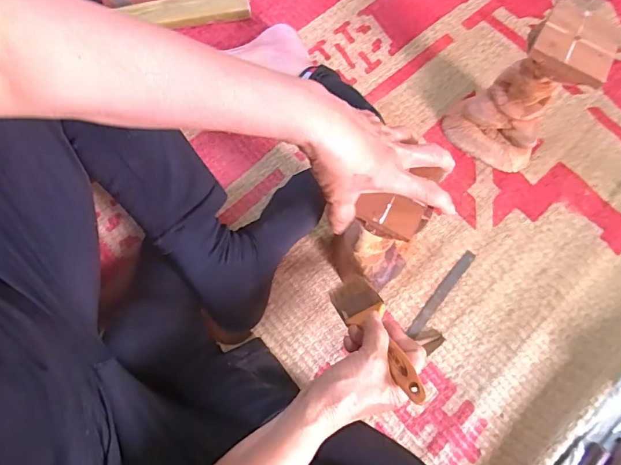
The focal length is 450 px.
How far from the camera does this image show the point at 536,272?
55.6cm

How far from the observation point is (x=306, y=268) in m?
0.549

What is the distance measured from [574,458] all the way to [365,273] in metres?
0.308

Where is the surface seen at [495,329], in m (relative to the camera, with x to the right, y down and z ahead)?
(0.223, 0.117, 0.538)

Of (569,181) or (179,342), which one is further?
(569,181)

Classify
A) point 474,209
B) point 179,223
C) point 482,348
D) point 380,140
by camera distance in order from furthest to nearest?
point 474,209, point 482,348, point 179,223, point 380,140

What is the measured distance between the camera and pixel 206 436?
0.395m

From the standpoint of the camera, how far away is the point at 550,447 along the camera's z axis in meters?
0.479

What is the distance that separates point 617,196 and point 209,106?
561mm

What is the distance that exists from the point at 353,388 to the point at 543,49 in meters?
0.373

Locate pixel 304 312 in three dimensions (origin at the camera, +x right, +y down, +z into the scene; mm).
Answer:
(-8, 97, 534)

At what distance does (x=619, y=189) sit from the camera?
59.4cm

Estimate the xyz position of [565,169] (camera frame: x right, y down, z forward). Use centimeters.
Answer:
(34.1, -8.5, 60.0)

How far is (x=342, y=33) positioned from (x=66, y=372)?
535 mm

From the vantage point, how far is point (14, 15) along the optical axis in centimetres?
23.8

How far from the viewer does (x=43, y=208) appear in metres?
0.377

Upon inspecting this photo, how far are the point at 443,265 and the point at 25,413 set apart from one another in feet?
1.476

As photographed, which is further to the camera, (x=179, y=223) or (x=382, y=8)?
(x=382, y=8)

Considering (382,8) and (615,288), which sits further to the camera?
(382,8)

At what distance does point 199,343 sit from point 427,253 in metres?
0.295

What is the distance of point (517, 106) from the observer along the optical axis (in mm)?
547

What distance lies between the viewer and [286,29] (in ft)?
1.888

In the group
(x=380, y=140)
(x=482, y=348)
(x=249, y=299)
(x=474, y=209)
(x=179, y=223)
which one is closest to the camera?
(x=380, y=140)
